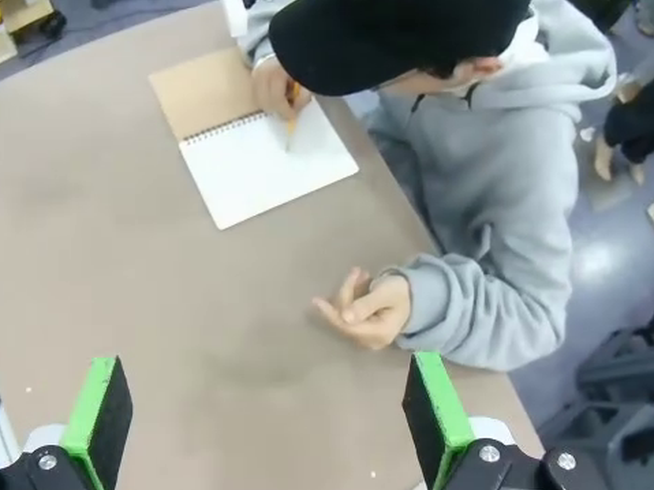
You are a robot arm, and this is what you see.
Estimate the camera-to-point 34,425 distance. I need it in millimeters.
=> 493 millimetres
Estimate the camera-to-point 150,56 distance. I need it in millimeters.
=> 702 millimetres
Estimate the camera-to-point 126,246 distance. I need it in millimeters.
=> 592 millimetres
